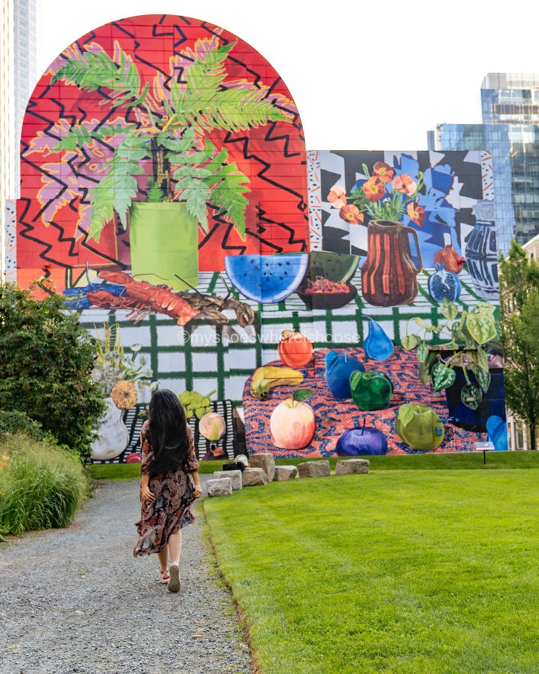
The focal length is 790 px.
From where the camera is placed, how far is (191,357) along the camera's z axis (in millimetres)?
31188

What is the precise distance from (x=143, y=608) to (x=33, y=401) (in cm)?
1633

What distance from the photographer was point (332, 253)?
3231 cm

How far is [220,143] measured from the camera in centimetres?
3250

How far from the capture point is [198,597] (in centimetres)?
678

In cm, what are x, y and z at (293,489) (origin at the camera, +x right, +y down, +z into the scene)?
(57, 354, 1847)

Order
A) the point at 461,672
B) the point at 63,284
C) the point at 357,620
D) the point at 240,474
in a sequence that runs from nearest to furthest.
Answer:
the point at 461,672, the point at 357,620, the point at 240,474, the point at 63,284

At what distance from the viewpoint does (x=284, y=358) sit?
31.5 m

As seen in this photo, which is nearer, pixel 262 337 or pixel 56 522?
pixel 56 522

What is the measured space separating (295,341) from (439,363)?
231 inches

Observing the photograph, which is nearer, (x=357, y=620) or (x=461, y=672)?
(x=461, y=672)

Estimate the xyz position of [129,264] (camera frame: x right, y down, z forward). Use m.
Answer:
(-5.55, -2.88, 31.45)

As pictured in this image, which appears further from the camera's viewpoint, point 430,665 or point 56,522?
point 56,522

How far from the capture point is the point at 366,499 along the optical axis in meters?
14.9

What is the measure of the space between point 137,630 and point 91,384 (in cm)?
1772

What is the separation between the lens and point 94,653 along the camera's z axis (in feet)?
17.1

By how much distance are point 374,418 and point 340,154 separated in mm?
11099

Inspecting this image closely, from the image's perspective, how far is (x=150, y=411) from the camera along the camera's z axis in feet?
24.0

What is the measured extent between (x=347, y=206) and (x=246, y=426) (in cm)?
999

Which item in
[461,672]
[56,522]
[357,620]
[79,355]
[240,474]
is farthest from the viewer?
[79,355]

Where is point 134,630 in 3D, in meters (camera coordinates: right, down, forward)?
(-0.97, 2.12, 5.73)

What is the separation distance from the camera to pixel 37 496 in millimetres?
13422

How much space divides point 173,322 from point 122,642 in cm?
2603
